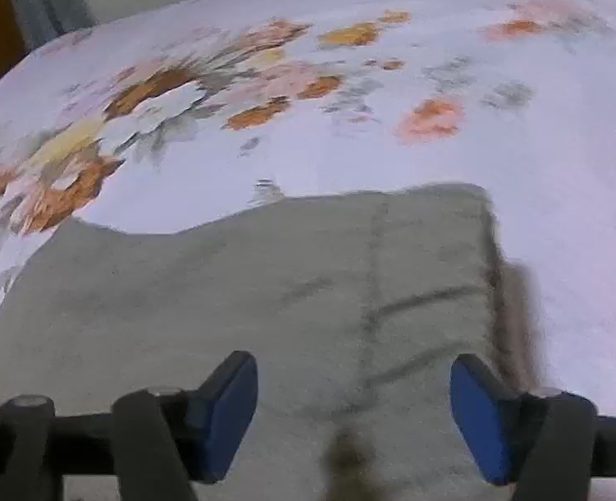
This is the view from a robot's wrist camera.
Prompt: From the camera, how far is point (166, 227), in millimeters? Number only.
Response: 450

Prompt: What's the depth of point (536, 411) in this frame, in millimeters? Number only.
Response: 94

Prompt: What depth does the camera see point (85, 91) at, in millimeters? Number only.
Response: 862

Prompt: Compare the depth of point (604, 496) and point (311, 130). Which is farther?
Response: point (311, 130)

Prompt: Is it point (466, 20) or point (581, 60) that's closer to the camera?
Response: point (581, 60)

Prompt: In the actual world, point (311, 130) is how far from point (466, 20), in millimeters? Number only.
Response: 241

